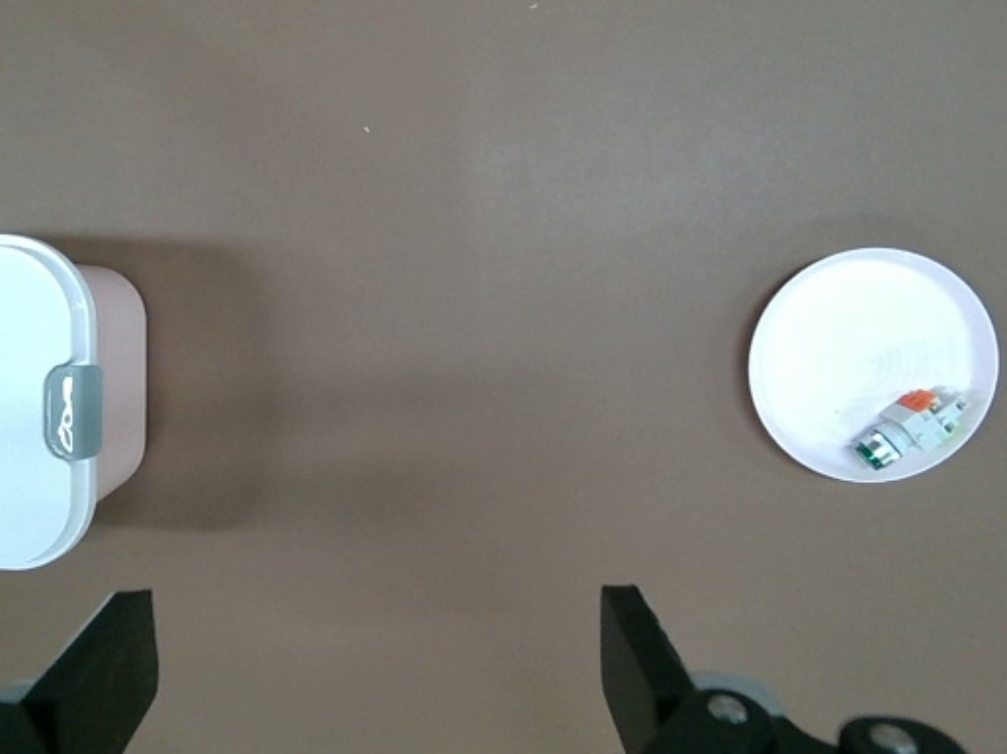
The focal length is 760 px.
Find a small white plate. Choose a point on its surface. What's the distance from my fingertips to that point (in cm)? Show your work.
Where the fingertips would meet: pixel (378, 602), depth ~ 16.4 cm
Small white plate: pixel (869, 325), depth ~ 59.5 cm
Forward = object depth - fingertip depth = 59.5 - 16.4 = 43.1 cm
Right of the fingertips ~ 36.0 cm
Down from the fingertips ~ -6.2 cm
Distance = sqrt(forward**2 + right**2 + down**2) = sqrt(43.1**2 + 36.0**2 + (-6.2)**2) = 56.5 cm
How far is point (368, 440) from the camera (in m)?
0.654
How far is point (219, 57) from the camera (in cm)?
64.2
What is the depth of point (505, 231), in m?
0.627
